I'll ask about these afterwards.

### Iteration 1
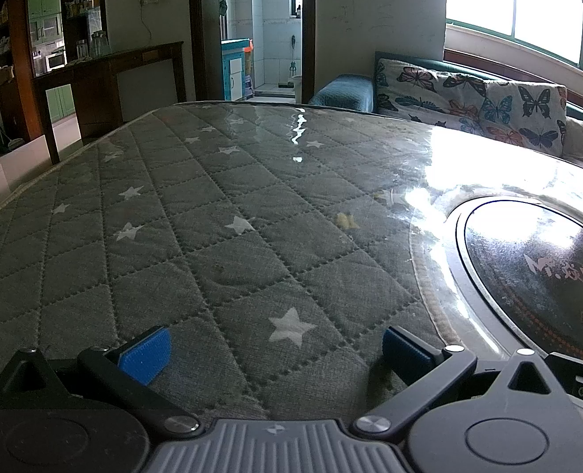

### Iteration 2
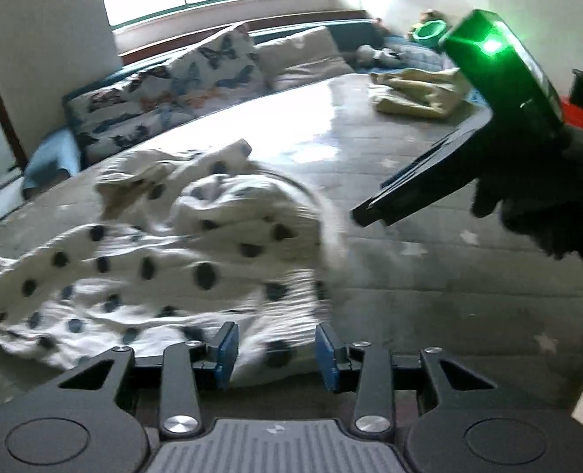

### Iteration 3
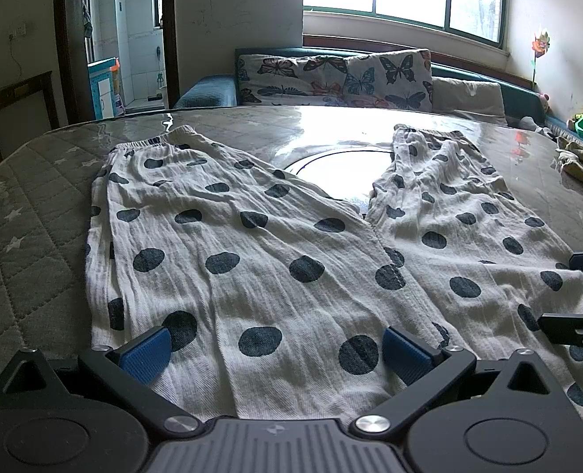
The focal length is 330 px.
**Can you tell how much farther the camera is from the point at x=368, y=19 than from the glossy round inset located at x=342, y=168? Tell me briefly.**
71.2 inches farther.

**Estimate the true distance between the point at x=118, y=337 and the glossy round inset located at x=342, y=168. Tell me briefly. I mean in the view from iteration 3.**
About 10.6 inches apart.

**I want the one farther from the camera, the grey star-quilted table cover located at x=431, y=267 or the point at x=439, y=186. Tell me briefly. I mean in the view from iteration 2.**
Probably the grey star-quilted table cover located at x=431, y=267.

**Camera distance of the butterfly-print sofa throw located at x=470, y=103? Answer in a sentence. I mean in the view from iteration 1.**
I'd estimate 56.7 inches.

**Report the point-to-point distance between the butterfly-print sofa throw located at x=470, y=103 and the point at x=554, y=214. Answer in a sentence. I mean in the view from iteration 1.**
It comes to 58.9 inches.

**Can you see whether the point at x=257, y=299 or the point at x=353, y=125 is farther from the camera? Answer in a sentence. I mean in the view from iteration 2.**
That would be the point at x=353, y=125.

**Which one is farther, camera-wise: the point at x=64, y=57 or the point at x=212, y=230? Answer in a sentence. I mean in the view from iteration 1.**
The point at x=64, y=57 is further away.

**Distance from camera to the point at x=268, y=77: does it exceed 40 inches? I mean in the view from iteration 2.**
yes

